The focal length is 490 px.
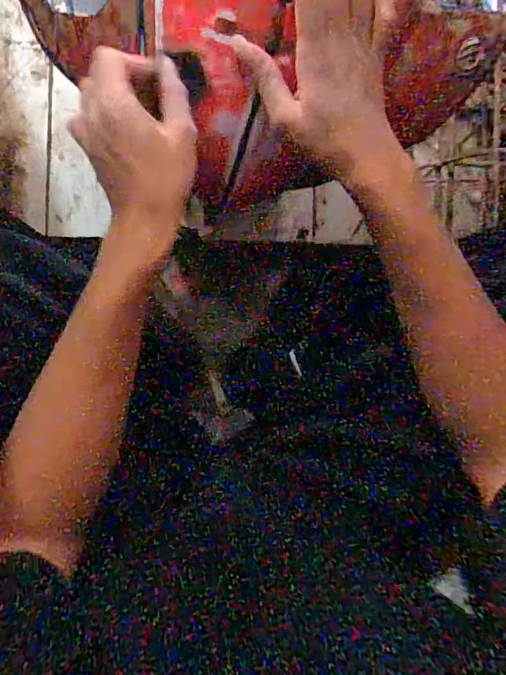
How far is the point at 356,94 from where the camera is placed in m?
0.33

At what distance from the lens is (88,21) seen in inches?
12.52

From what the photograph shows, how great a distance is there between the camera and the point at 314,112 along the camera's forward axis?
0.34 m

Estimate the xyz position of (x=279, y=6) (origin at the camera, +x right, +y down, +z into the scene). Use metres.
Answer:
(0.018, -0.231, 0.303)

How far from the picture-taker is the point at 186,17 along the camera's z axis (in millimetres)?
308

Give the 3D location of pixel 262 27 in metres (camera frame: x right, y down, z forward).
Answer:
(0.007, -0.221, 0.311)

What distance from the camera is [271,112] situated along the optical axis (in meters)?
0.34

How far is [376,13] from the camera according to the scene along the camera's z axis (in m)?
0.32

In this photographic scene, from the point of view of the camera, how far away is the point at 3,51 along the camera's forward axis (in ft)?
1.95

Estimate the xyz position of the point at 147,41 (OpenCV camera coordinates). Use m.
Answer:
(-0.079, -0.225, 0.323)

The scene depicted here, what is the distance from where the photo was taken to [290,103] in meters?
0.33

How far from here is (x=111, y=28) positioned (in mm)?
321

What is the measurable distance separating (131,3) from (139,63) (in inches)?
2.22
